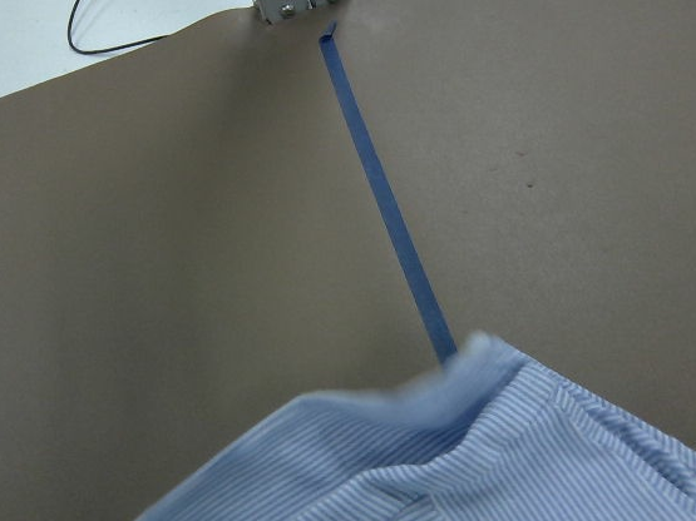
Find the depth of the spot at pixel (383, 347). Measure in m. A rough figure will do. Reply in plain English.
The estimated depth of the spot at pixel (383, 347) from the camera is 0.28 m.
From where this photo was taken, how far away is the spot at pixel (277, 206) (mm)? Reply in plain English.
Along the camera's viewing axis, the spot at pixel (277, 206) is 332 mm out.
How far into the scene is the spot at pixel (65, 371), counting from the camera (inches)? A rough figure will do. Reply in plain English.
The estimated depth of the spot at pixel (65, 371) from the camera is 12 in.
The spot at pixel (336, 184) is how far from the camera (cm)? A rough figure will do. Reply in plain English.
Seen from the camera, the spot at pixel (336, 184) lies at a depth of 33 cm.
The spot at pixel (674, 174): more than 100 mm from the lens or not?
Yep.
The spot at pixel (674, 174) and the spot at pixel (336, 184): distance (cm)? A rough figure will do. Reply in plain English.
The Euclidean distance from the spot at pixel (674, 174) to the spot at pixel (336, 184) measures 18 cm.
